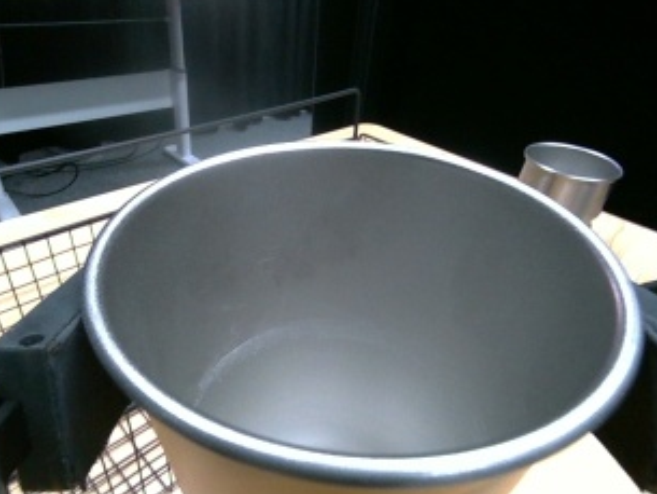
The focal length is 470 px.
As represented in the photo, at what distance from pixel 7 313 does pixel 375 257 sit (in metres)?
0.303

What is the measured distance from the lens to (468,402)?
10.4 centimetres

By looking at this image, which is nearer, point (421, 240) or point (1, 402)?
point (1, 402)

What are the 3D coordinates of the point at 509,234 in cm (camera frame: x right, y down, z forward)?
(3.3, -0.2, 8.9)

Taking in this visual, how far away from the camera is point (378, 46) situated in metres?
1.480

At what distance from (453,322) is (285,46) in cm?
255.6

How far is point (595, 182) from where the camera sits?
1.271ft

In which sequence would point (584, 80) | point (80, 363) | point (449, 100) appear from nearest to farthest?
point (80, 363) → point (584, 80) → point (449, 100)

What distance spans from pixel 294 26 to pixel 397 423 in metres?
2.566

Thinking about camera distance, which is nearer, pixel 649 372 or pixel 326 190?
pixel 649 372

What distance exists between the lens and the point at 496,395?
0.310 feet

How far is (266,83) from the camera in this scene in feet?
8.042

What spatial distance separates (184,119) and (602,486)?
1930 mm

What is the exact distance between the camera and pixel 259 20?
226.1 centimetres

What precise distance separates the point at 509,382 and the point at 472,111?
4.552 ft

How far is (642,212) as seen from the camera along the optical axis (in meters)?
1.090

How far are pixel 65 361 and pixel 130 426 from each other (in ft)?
0.623

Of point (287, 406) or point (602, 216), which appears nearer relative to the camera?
point (287, 406)

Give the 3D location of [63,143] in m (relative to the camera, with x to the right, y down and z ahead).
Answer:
(-1.193, -0.466, 1.999)

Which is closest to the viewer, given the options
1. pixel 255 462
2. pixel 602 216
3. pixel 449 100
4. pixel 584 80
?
pixel 255 462

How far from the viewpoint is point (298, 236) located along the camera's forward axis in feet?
0.353

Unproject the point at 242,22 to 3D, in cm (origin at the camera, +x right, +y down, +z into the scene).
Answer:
(-41.6, -107.8, 220.8)

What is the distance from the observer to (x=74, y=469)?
0.066 meters
